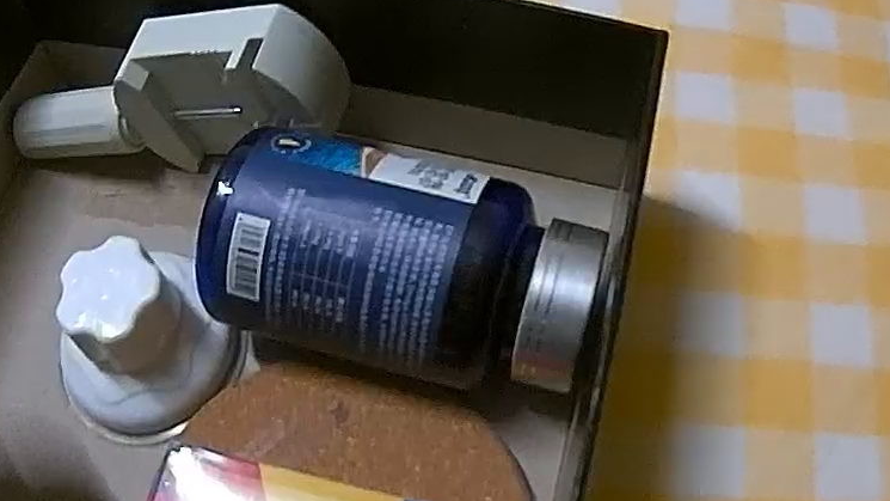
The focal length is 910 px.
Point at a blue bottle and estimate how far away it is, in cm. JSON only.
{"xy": [411, 264], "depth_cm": 20.1}
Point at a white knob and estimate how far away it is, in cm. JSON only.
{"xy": [118, 313], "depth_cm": 20.2}
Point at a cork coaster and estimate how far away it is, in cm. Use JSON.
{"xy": [364, 432], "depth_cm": 22.0}
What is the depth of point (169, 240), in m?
0.255
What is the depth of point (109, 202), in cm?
25.7
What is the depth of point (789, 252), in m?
0.282
